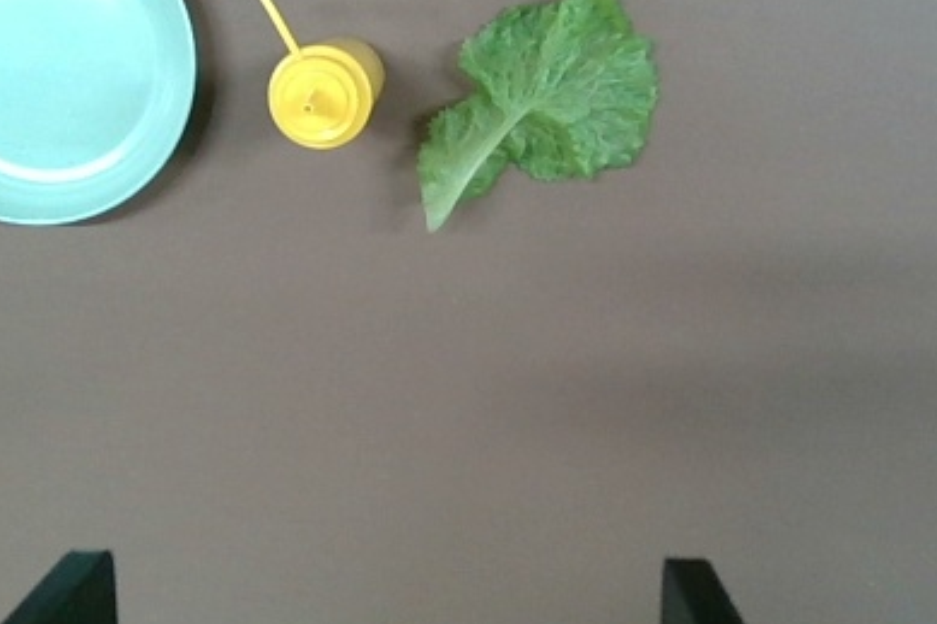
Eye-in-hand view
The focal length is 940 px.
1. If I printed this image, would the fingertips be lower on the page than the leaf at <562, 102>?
Yes.
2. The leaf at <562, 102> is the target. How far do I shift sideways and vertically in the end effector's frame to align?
Right by 75 millimetres, up by 95 millimetres.
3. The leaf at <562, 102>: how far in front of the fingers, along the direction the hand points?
400 millimetres.
